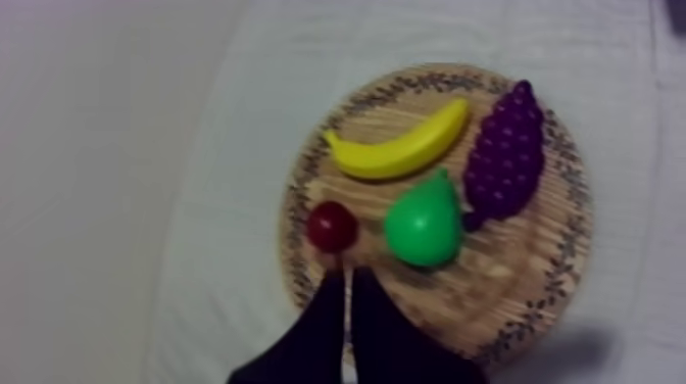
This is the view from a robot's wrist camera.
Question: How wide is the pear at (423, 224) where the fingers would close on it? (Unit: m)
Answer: 0.07

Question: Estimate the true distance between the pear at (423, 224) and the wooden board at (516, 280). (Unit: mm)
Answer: 105

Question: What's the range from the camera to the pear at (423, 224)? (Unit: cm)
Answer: 32

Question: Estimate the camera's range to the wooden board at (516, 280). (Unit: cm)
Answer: 33

